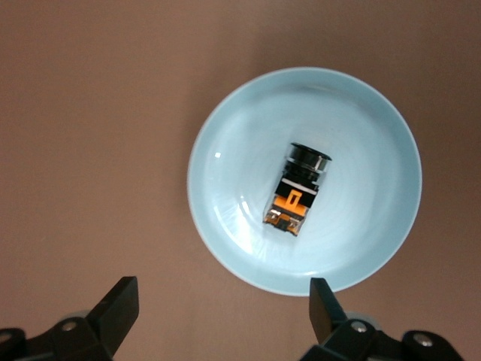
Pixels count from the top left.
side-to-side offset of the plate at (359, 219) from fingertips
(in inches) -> 4.3 in right.
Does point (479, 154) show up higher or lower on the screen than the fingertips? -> Higher.
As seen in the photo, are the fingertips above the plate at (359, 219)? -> No.
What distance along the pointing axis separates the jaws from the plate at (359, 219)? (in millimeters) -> 85 mm.
